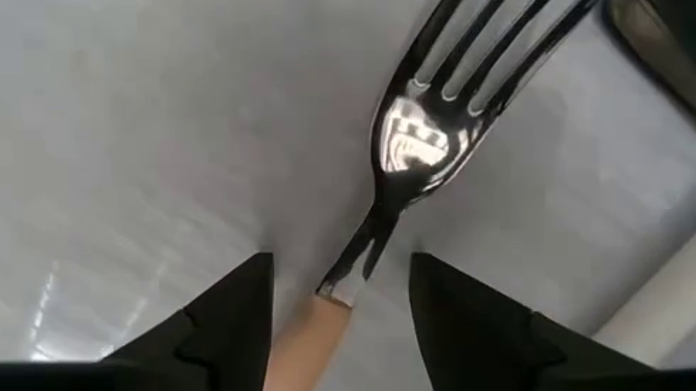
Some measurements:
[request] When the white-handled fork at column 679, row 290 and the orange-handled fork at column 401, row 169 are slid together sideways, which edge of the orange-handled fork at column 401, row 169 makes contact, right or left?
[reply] right
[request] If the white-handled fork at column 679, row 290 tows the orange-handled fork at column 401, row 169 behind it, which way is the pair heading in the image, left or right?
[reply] right
